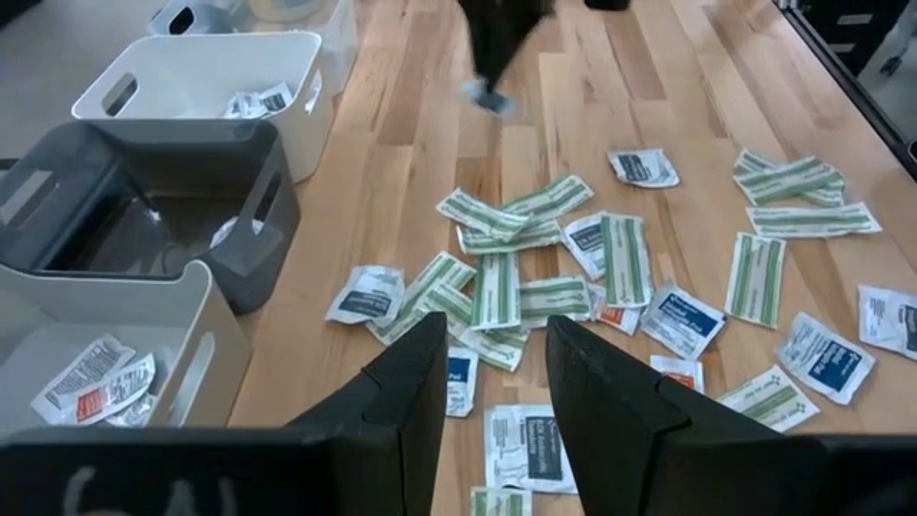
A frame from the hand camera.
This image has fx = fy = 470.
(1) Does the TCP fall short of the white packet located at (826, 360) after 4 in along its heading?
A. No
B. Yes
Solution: B. Yes
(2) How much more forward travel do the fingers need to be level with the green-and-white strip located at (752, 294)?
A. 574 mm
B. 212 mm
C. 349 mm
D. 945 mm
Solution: B. 212 mm
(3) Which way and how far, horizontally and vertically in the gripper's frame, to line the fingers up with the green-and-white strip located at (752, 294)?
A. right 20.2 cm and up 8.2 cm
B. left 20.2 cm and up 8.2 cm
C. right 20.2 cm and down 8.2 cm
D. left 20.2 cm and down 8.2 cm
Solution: C. right 20.2 cm and down 8.2 cm
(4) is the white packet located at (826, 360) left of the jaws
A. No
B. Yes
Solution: A. No
